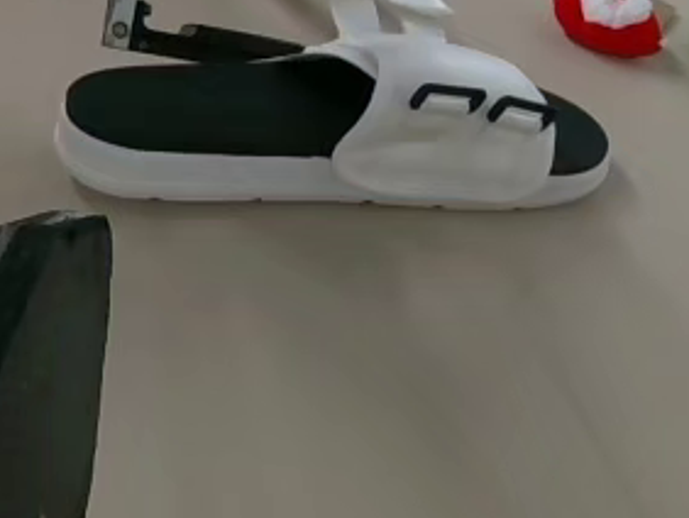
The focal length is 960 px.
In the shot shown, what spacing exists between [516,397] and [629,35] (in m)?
0.299

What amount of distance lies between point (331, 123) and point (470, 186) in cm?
6.6

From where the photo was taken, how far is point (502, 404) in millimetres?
351

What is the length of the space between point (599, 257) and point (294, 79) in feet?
0.512

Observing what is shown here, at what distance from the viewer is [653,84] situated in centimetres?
56.3

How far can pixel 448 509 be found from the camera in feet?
1.033

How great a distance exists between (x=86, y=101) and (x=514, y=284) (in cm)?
19.1

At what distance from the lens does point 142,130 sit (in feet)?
1.254

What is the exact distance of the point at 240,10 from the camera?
52.5cm

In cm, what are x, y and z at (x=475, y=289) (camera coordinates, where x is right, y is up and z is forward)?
(5.3, -1.2, 39.1)

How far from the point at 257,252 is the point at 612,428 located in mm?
148

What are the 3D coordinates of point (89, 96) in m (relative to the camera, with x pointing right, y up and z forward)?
(-0.106, 0.067, 0.391)

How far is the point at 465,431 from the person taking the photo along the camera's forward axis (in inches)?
13.37

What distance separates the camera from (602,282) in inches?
16.07

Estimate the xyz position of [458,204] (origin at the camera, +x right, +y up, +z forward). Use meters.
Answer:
(0.050, 0.025, 0.420)

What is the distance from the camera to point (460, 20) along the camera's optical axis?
0.576m

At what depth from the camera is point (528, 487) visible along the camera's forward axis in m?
0.326
